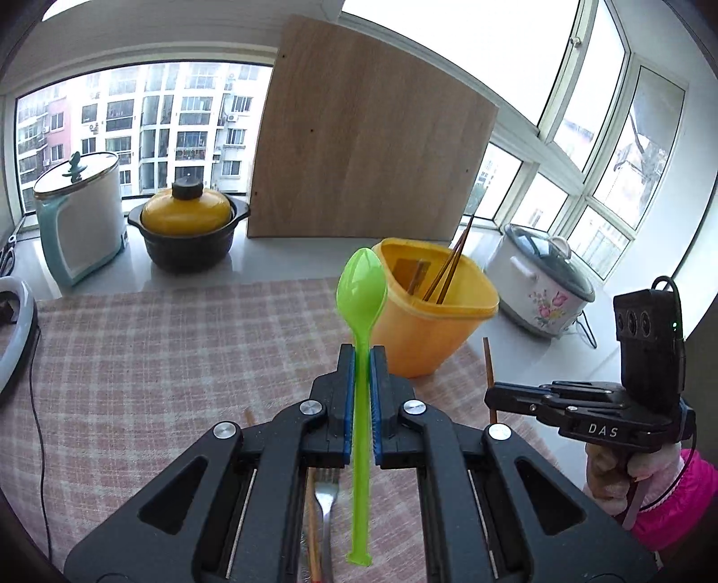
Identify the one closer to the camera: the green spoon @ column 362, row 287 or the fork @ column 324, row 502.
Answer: The green spoon.
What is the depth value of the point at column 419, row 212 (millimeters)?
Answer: 644 millimeters.
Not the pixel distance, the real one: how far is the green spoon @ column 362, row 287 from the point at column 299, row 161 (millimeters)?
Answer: 393 millimeters.
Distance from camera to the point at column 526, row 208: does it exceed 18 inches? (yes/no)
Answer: Yes.
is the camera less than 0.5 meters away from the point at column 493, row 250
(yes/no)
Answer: No.
